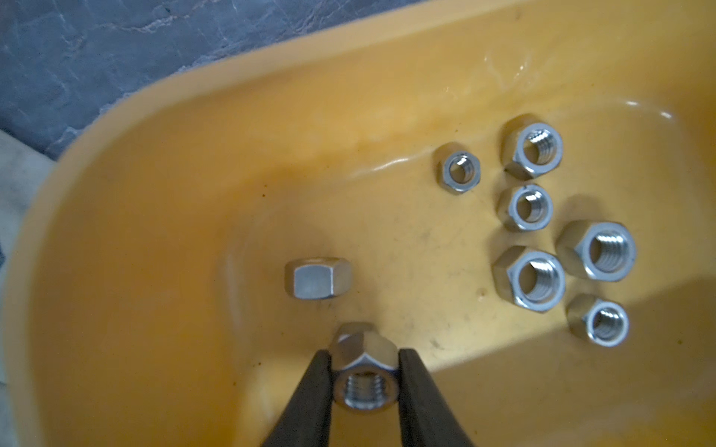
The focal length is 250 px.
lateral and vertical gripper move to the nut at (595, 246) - Right: 104 mm and up: 28 mm.
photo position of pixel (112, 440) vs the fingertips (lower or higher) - Lower.
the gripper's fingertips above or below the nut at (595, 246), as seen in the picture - Below.
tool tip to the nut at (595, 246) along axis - 32 mm.
